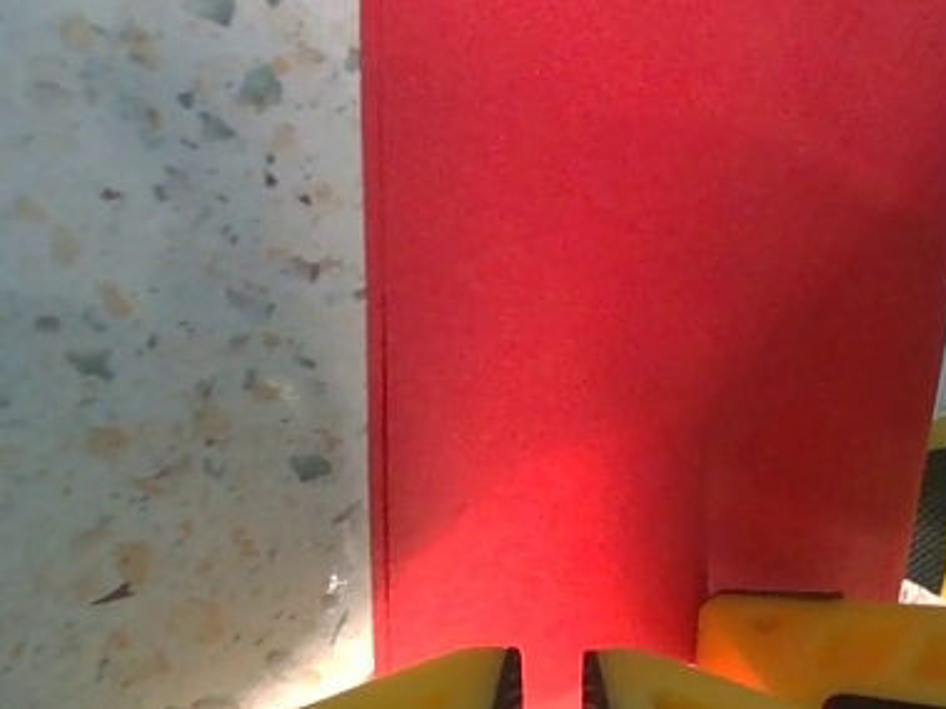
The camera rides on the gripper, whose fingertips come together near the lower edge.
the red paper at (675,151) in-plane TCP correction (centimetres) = right: 1.4, up: 4.1
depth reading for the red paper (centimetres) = 11.2
